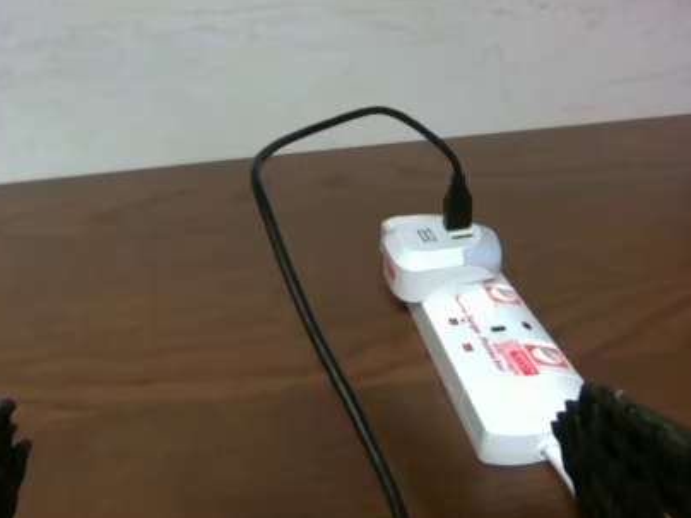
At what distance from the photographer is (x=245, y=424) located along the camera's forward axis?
30.4 cm

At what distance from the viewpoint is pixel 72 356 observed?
0.349 m

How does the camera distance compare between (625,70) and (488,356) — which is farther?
(625,70)

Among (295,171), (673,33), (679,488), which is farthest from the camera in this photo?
(673,33)

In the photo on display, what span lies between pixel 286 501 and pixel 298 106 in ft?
1.407

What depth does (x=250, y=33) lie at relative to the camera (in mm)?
539

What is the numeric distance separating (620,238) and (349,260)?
21.3cm

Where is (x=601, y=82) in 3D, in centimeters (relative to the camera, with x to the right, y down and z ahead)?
(27.8, -19.4, 64.1)

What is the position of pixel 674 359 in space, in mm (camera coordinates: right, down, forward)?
(190, 59, 350)

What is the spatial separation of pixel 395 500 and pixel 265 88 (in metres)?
0.436

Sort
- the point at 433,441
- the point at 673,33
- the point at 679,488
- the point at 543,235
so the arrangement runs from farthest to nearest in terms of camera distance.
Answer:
1. the point at 673,33
2. the point at 543,235
3. the point at 433,441
4. the point at 679,488

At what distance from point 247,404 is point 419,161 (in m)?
0.356

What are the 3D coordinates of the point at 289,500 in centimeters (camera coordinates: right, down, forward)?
(-2.7, 11.6, 26.8)

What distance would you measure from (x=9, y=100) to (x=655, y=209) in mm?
617

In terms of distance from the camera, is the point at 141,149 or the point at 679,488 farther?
the point at 141,149

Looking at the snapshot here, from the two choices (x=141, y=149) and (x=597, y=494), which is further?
(x=141, y=149)

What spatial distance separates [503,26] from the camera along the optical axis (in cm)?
58.4

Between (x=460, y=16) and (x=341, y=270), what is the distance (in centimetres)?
31.5

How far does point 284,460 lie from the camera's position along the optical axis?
286mm

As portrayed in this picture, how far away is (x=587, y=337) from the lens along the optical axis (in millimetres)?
366

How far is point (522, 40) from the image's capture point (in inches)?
23.48

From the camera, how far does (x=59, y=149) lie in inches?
22.16

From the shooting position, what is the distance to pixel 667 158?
23.13 inches
